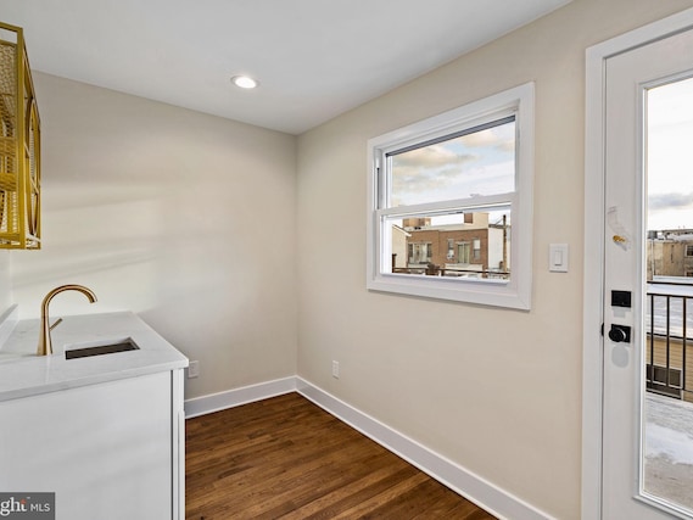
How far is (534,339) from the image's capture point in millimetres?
1699

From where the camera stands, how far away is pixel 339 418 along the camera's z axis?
290cm

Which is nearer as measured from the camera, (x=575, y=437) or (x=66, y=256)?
(x=575, y=437)

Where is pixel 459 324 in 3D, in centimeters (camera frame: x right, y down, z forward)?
(63, 35, 203)

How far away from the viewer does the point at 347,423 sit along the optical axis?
281cm

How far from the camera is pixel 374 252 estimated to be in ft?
8.59

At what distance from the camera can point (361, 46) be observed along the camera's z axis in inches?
77.6

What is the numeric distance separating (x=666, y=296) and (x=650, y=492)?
2.41ft

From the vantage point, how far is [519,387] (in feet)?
5.76

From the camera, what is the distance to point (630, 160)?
137 centimetres

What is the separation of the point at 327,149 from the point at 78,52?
165 cm

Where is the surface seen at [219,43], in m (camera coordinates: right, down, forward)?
(-0.66, -1.14, 1.99)

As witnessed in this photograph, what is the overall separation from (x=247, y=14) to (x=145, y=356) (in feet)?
5.18

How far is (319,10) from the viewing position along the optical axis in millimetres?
1696

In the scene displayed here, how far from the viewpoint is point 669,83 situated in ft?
4.28

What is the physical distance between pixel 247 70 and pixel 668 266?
232 centimetres

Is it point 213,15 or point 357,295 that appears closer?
point 213,15

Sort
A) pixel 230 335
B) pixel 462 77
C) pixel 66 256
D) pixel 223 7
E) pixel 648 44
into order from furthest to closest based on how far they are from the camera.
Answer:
pixel 230 335 → pixel 66 256 → pixel 462 77 → pixel 223 7 → pixel 648 44

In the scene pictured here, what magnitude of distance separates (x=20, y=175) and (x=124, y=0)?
1.03 meters

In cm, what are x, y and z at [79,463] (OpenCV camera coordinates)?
(-91, 69, 131)

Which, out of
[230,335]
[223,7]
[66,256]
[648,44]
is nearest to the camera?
[648,44]

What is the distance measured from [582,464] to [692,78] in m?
1.52

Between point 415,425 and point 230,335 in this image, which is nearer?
point 415,425
